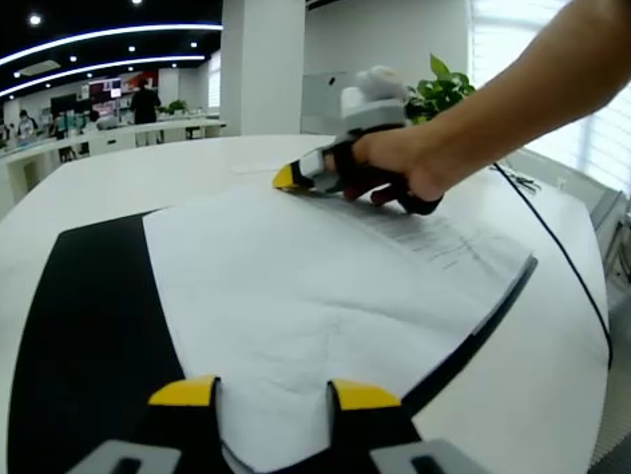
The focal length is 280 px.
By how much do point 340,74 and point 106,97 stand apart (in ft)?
12.479

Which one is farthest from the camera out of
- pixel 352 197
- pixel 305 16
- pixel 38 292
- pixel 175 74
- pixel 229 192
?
pixel 175 74

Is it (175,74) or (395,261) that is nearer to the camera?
(395,261)

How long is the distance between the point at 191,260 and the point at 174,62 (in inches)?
292.51

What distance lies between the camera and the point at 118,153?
2.389 ft

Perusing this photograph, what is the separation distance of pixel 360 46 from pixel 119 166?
3.310m

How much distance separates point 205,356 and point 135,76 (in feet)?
24.588

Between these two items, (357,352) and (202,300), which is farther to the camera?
(202,300)

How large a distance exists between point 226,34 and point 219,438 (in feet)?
11.279

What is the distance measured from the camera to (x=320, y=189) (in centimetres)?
32.6

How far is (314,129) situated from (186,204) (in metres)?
3.494

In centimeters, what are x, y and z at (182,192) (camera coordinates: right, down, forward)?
(-18.5, -6.6, 36.1)

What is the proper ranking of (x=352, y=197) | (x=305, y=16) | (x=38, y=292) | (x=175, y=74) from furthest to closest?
1. (x=175, y=74)
2. (x=305, y=16)
3. (x=352, y=197)
4. (x=38, y=292)

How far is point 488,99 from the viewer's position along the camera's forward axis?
0.598 ft

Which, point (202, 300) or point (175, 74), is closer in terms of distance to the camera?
point (202, 300)

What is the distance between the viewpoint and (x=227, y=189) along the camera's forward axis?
0.379m

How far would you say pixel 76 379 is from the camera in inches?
3.58

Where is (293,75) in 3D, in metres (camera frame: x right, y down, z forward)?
(-0.181, -1.754, 2.696)

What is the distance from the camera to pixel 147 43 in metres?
4.328

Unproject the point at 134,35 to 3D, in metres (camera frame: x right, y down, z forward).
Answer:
(-3.408, -4.202, 3.682)

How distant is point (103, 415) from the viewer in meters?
0.080

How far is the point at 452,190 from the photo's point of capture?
1.709 ft

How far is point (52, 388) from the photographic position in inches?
3.12
